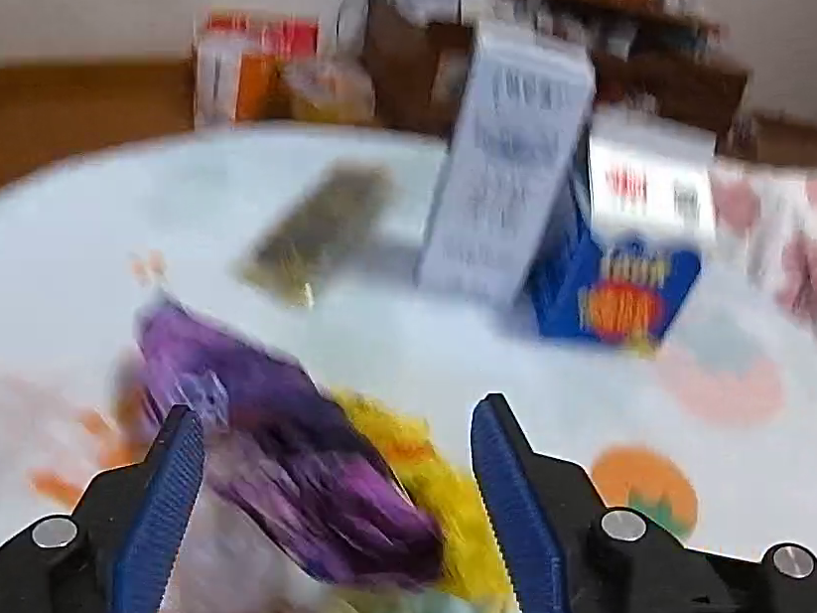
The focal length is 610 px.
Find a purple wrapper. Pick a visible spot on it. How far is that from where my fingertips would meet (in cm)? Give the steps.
Where the fingertips would meet: at (335, 427), depth ≈ 12.9 cm
Purple wrapper: at (290, 462), depth ≈ 15.3 cm
Ahead = object depth - fingertip depth = 15.3 - 12.9 = 2.4 cm
Right of the fingertips ≈ -1.1 cm
Down from the fingertips ≈ 1.7 cm
Straight-line distance = √(ahead² + right² + down²) = √(2.4² + (-1.1)² + 1.7²) = 3.1 cm
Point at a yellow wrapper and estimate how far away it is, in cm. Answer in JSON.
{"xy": [419, 472], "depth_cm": 15.5}
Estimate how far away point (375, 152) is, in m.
0.40
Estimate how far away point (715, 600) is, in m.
0.06
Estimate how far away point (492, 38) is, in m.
0.25
